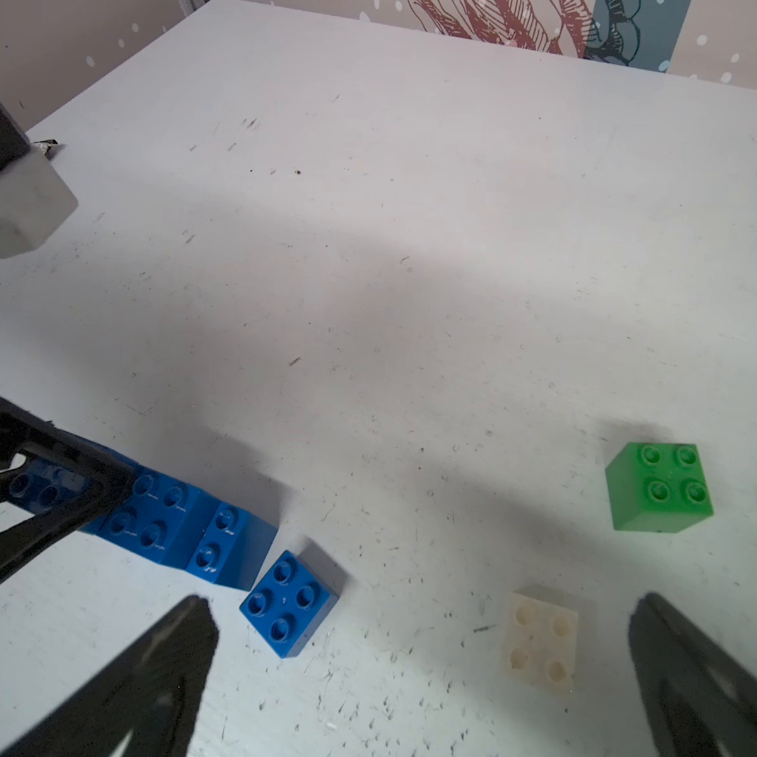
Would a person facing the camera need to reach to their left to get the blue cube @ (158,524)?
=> no
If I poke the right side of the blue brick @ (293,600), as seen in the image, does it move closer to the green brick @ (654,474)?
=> no
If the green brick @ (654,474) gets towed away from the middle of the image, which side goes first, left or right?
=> right
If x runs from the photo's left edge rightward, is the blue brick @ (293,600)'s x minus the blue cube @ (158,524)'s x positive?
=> yes
